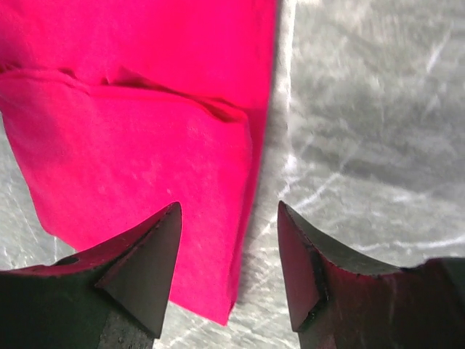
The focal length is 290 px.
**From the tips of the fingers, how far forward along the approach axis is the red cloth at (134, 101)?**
about 63 millimeters

